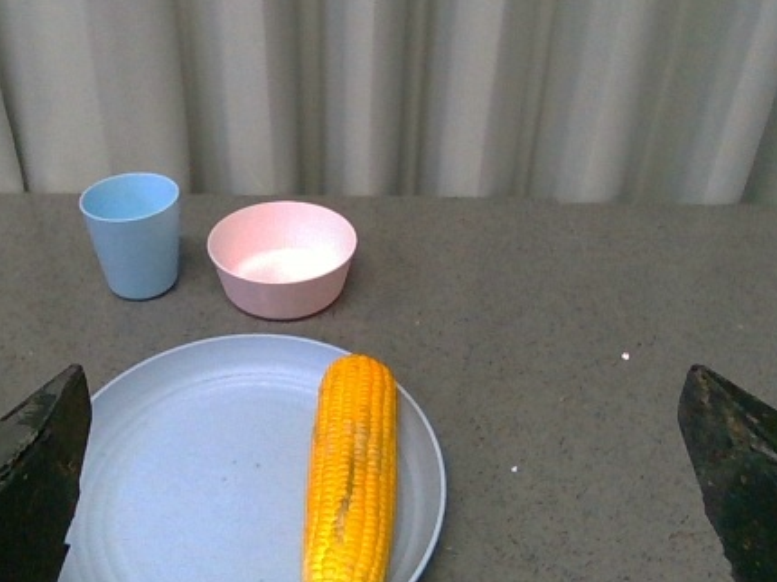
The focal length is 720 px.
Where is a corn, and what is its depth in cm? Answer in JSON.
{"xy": [349, 525], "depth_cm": 35.1}
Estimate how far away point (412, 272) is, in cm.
63.0
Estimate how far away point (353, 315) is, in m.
0.573
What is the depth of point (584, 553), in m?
0.386
